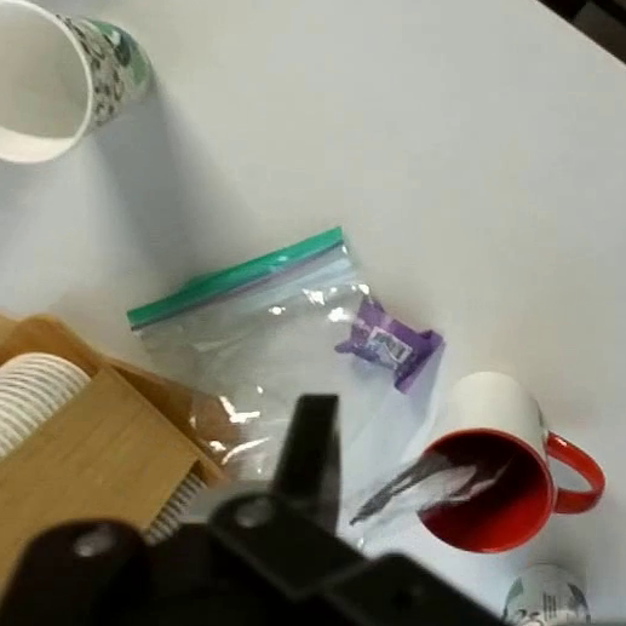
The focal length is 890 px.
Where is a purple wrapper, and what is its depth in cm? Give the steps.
Pixel: (390, 344)
Edge pixels: (351, 322), (427, 367)
Size in the image = sqrt((427 - 351)^2 + (367 - 322)^2) = 88 px
Real size: about 6.2 cm
Distance = focal length * real size / size in the image = 890 * 6.2 / 88 = 62.7 cm
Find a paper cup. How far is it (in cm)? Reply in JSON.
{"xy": [546, 599], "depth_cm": 63.8}
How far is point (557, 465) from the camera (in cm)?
65.2
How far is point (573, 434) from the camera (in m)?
0.645
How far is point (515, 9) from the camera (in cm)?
54.9
